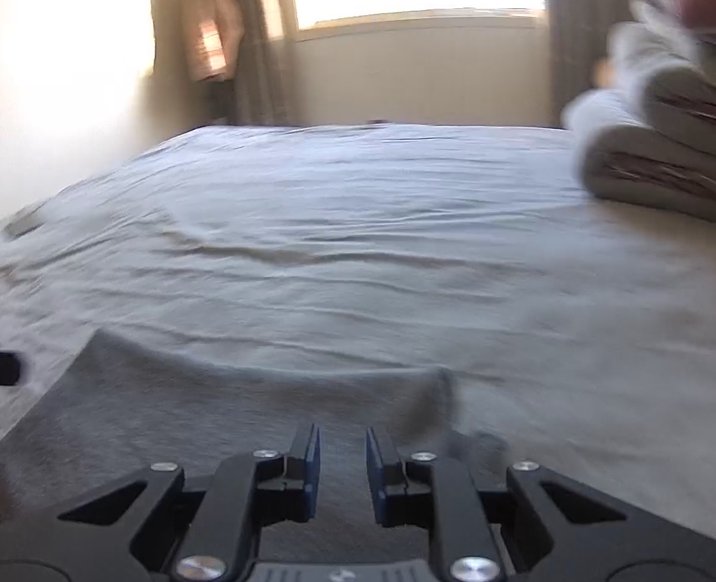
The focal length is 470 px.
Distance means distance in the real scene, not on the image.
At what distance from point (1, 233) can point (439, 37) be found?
2.24 meters

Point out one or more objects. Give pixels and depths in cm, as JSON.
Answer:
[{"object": "cloth", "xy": [208, 407], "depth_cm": 26.7}]

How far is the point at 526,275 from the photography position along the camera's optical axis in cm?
44.0

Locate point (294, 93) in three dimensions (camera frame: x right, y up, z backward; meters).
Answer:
(-0.365, 1.175, -2.587)

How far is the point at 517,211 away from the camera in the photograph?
2.006 feet

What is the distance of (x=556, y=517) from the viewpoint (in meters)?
0.06

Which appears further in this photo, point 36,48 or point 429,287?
point 36,48

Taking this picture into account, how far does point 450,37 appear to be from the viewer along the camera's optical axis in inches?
87.16

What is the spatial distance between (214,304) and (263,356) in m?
0.11

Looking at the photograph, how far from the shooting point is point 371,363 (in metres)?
0.34

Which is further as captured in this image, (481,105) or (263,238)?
(481,105)

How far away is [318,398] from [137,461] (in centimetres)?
11.2

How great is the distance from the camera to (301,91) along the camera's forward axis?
2586 mm

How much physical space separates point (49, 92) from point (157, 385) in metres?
2.04

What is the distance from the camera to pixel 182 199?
0.85 meters

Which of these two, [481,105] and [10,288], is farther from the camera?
[481,105]

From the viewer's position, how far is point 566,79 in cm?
197.1

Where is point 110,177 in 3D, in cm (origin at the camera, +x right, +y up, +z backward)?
(-73.3, 35.1, -122.9)
